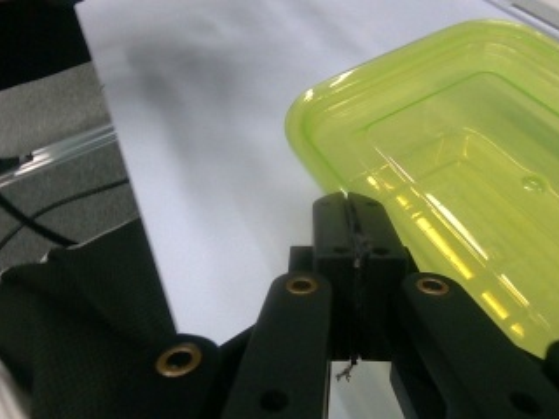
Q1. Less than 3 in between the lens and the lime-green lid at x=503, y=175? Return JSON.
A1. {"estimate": false}

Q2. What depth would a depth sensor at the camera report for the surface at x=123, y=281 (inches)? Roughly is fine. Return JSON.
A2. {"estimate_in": 9}

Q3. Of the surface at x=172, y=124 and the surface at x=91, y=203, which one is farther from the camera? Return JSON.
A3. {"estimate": "surface at x=91, y=203"}

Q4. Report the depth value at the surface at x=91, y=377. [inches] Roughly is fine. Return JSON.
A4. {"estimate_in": 7}

